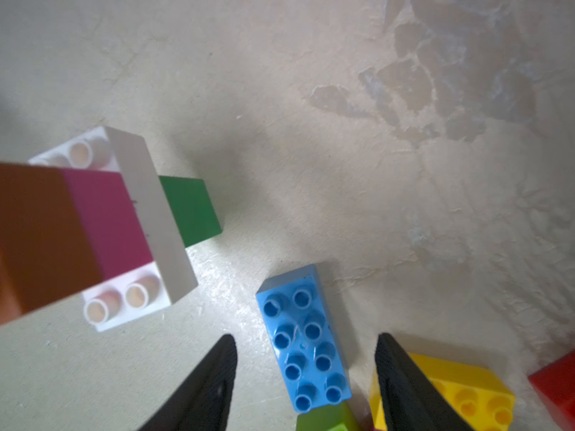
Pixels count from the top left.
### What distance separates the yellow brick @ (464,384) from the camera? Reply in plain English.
The range from the camera to the yellow brick @ (464,384) is 11.6 cm.

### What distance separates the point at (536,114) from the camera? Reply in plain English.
The range from the camera to the point at (536,114) is 11.7 cm.

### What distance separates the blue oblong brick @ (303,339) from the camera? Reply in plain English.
The range from the camera to the blue oblong brick @ (303,339) is 12.7 cm.

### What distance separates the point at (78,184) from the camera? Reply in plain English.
The range from the camera to the point at (78,184) is 7.3 cm.

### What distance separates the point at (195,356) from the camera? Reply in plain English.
The range from the camera to the point at (195,356) is 16.0 cm.

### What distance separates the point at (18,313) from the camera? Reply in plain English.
The range from the camera to the point at (18,313) is 5.3 cm.

